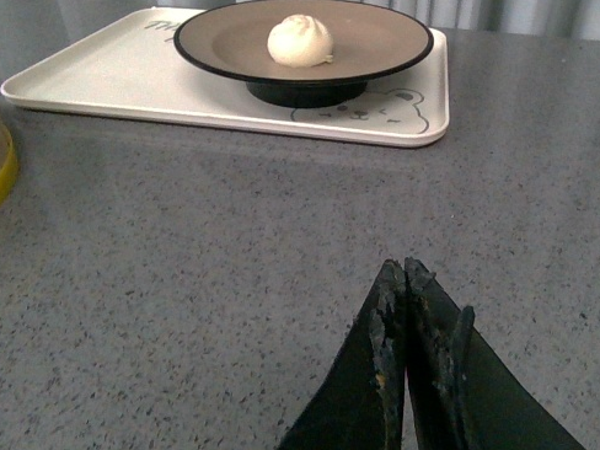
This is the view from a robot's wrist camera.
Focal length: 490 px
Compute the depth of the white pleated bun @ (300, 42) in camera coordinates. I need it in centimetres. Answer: The white pleated bun @ (300, 42) is at a depth of 41.8 centimetres.
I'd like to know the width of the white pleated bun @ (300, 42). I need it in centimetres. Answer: The estimated width of the white pleated bun @ (300, 42) is 5.7 centimetres.
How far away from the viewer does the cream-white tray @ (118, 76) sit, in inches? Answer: From the viewpoint of this photo, the cream-white tray @ (118, 76) is 18.3 inches away.
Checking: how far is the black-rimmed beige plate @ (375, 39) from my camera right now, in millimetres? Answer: The range from the camera to the black-rimmed beige plate @ (375, 39) is 480 millimetres.
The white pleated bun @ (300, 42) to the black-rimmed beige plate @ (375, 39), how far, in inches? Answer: The actual distance between the white pleated bun @ (300, 42) and the black-rimmed beige plate @ (375, 39) is close to 3.7 inches.
